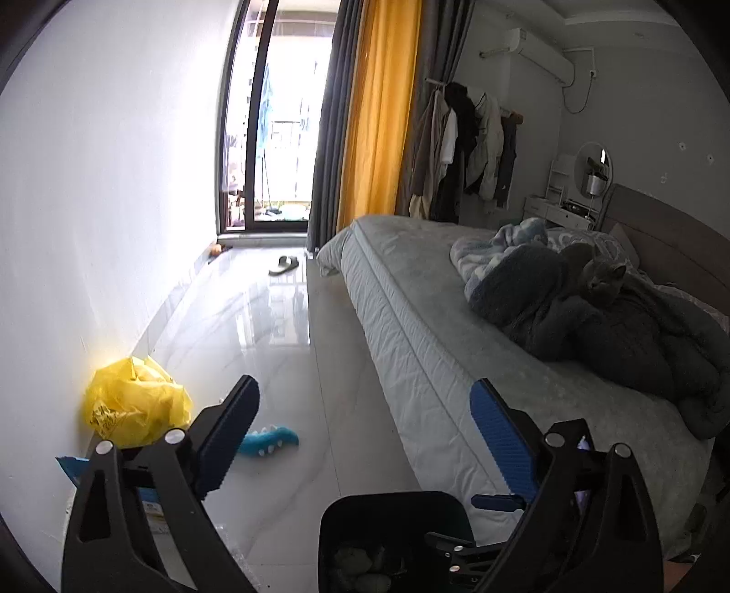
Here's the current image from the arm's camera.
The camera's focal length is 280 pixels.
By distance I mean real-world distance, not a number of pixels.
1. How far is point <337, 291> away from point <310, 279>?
Somewhere around 0.20 m.
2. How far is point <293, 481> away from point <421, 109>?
Somewhere around 2.05 m.
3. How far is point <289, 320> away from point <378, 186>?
Somewhere around 1.17 m.
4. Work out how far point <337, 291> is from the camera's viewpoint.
It's roughly 1.49 m from the lens.
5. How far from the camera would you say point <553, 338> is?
About 0.39 m from the camera.
